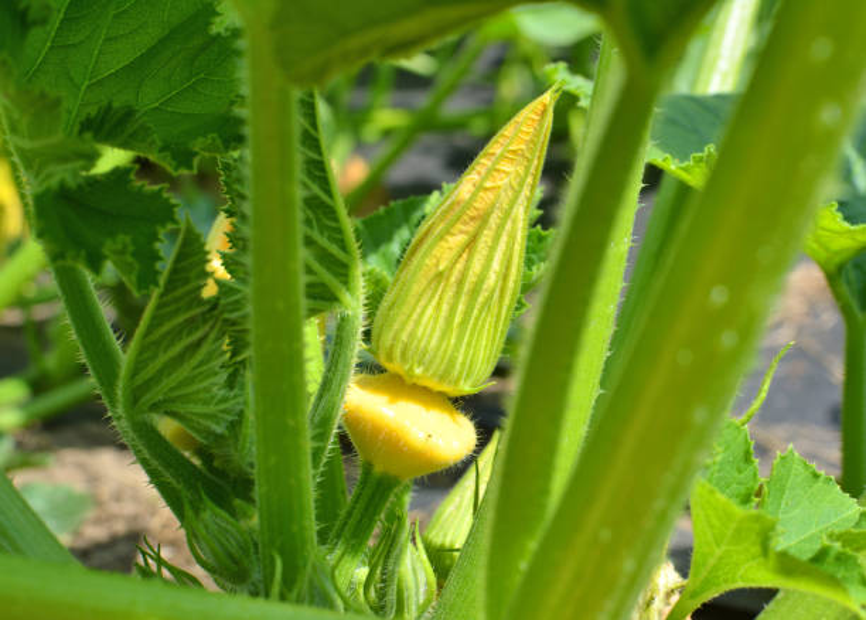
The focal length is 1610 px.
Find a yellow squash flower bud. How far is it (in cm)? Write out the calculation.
Pixel: (466, 265)
Opposite edges: (415, 381), (553, 89)
Size in the image = sqrt((553 - 415)^2 + (381 - 89)^2) = 323 px
True size: about 8.0 cm
Depth = focal length * true size / size in the image = 1610 * 8.0 / 323 = 39.9 cm
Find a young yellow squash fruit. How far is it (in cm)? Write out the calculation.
Pixel: (405, 426)
Opposite edges: (344, 402), (469, 453)
Size in the image = sqrt((469 - 344)^2 + (453 - 402)^2) = 135 px
True size: about 3.4 cm
Depth = focal length * true size / size in the image = 1610 * 3.4 / 135 = 40.5 cm
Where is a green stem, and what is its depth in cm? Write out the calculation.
Pixel: (276, 313)
Opposite edges: (263, 7), (289, 593)
Size in the image = sqrt((289 - 263)^2 + (593 - 7)^2) = 587 px
True size: about 11.7 cm
Depth = focal length * true size / size in the image = 1610 * 11.7 / 587 = 32.1 cm
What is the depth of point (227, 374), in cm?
39.8
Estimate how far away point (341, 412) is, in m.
0.408
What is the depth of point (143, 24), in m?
0.386
